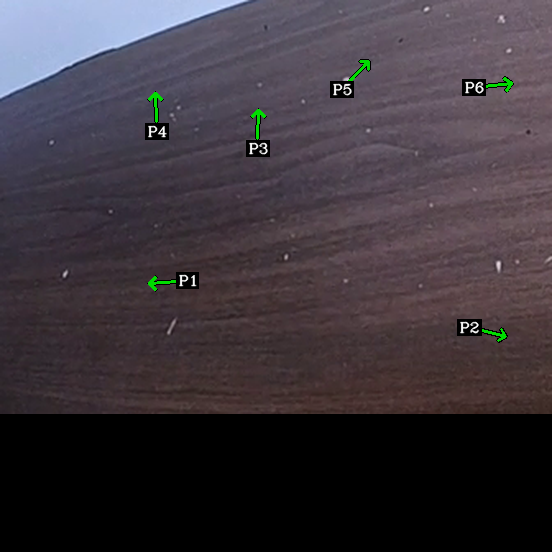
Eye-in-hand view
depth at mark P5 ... 14.2 in
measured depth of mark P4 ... 17.8 in
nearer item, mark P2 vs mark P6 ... Mark P2
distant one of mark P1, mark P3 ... Mark P3
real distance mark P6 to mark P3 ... 6.5 in
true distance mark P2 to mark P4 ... 13.5 in
